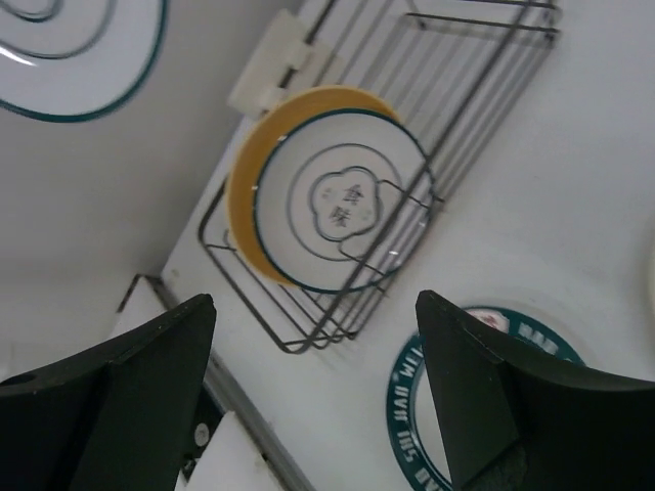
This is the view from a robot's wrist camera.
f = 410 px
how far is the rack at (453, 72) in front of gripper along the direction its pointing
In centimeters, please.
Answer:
36.6 cm
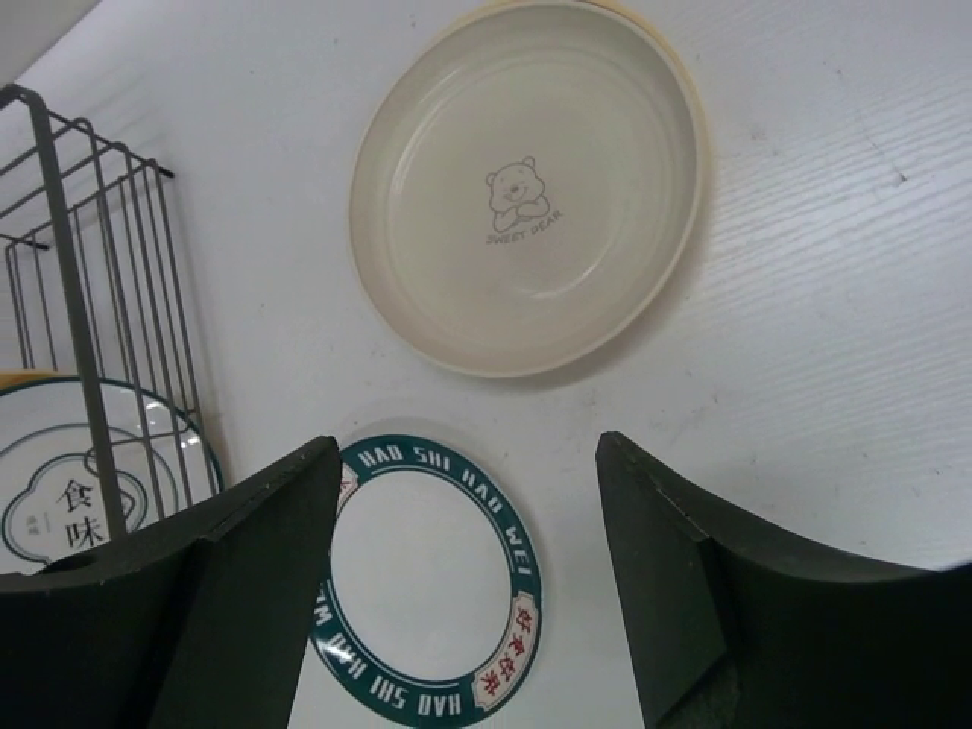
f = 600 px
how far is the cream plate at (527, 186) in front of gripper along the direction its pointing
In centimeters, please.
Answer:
20.4 cm
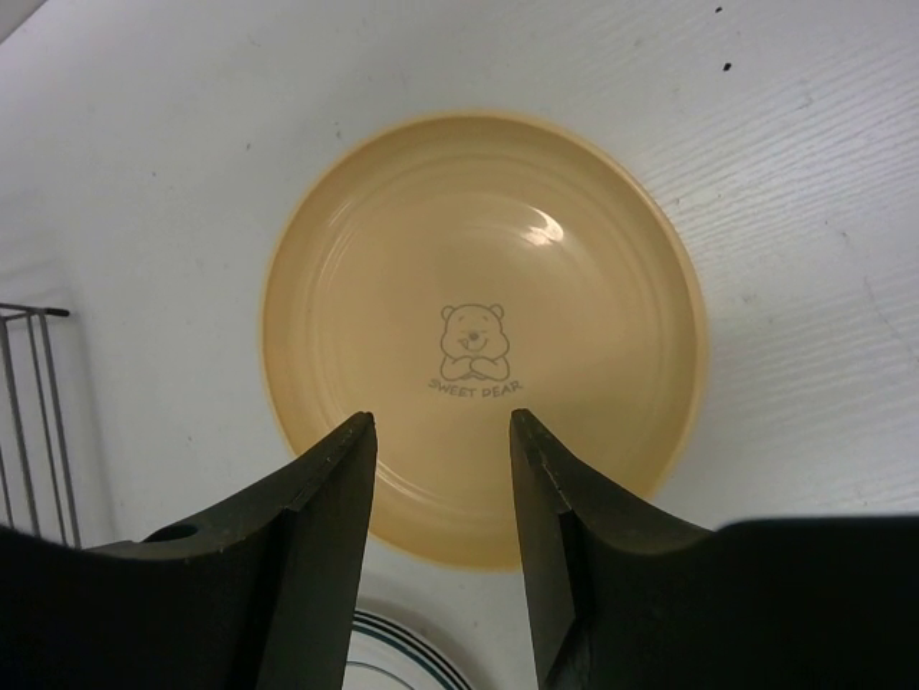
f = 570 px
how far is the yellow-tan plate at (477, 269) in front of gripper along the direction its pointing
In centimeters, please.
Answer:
11.8 cm
